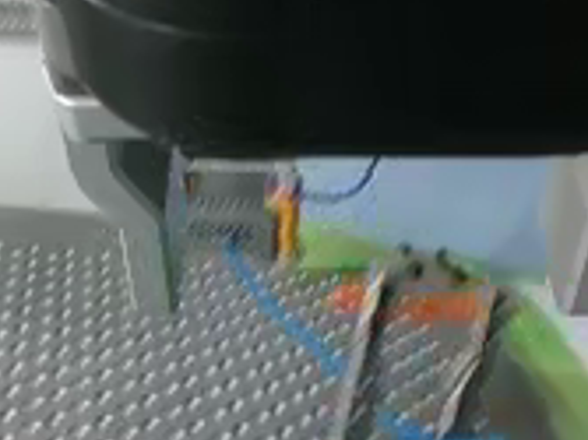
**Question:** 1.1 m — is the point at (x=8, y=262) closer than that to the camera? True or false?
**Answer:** True

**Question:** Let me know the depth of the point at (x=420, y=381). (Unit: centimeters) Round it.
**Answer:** 55 cm

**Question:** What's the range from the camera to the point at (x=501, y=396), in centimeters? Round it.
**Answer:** 55 cm

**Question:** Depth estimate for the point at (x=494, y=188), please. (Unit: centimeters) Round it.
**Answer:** 87 cm

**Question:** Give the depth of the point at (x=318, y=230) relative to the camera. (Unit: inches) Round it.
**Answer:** 28 in

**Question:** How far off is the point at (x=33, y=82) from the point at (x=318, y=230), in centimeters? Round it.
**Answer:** 49 cm

